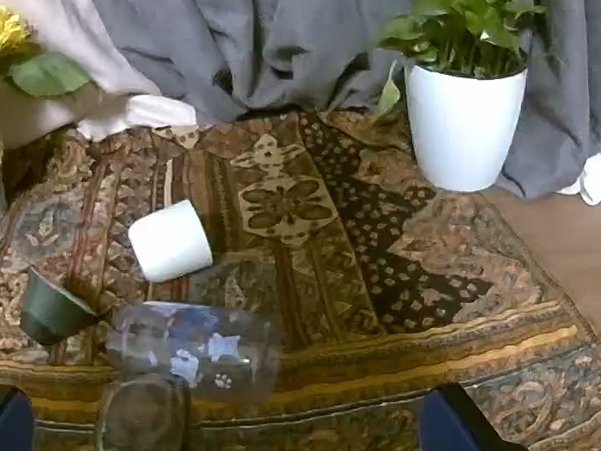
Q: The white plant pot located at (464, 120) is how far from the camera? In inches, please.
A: approximately 19.6 in
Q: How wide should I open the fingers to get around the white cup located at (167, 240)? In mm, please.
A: approximately 66 mm
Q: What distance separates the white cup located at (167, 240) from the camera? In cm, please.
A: approximately 48.2 cm
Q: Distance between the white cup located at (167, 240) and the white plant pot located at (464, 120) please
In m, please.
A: approximately 0.326 m
